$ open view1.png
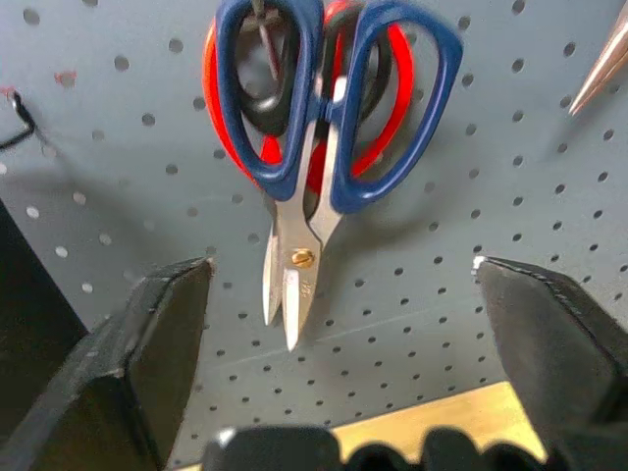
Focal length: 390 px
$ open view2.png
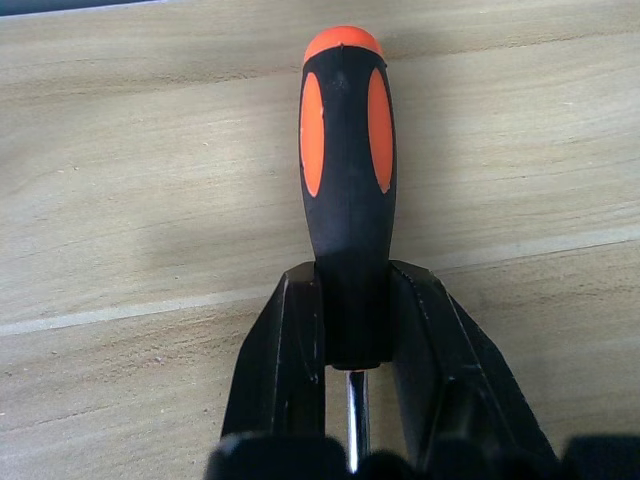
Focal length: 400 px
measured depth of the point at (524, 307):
0.108 m
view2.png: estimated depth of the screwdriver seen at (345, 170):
0.090 m
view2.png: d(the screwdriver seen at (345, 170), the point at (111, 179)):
0.074 m
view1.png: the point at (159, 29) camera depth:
0.153 m
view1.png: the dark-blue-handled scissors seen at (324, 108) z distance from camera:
0.144 m
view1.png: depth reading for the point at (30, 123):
0.165 m
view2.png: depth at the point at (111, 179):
0.118 m
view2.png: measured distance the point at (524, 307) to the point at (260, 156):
0.087 m
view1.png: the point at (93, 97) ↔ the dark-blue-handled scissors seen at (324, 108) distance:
0.100 m
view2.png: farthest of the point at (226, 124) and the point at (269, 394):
The point at (226, 124)
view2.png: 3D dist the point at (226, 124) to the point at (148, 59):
0.036 m
